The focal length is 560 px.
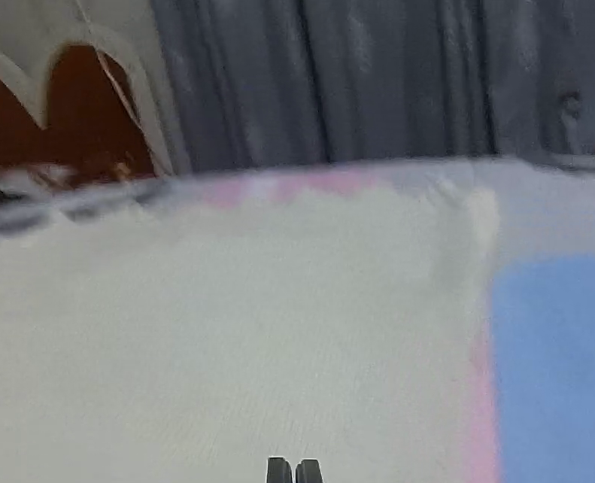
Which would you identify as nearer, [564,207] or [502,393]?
[502,393]

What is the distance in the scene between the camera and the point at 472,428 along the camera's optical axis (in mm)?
201

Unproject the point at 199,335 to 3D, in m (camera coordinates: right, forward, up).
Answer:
(-0.052, 0.293, -0.050)

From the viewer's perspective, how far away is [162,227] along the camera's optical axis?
437mm

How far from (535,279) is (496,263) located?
0.026 metres

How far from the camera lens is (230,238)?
15.52 inches

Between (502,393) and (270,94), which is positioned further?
(270,94)

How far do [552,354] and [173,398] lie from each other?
0.176 metres

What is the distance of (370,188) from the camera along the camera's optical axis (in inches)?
16.61

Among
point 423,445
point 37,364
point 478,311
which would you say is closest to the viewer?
point 423,445

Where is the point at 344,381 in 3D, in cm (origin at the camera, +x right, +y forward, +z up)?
(2.1, 23.9, -6.1)

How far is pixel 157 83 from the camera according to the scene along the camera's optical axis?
1.423m

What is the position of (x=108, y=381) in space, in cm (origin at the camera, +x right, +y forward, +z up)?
(-9.9, 27.4, -7.1)

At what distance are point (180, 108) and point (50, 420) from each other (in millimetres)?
1225

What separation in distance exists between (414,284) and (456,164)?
0.179 metres

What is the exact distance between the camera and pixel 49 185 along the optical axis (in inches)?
53.52

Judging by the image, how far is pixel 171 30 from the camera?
1.294m

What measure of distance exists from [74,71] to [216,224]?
1.260 m

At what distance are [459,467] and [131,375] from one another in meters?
0.172

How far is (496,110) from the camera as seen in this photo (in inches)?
45.63

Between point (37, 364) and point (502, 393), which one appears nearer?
point (502, 393)

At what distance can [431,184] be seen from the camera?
0.410 meters

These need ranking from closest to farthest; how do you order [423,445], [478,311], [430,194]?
[423,445] < [478,311] < [430,194]
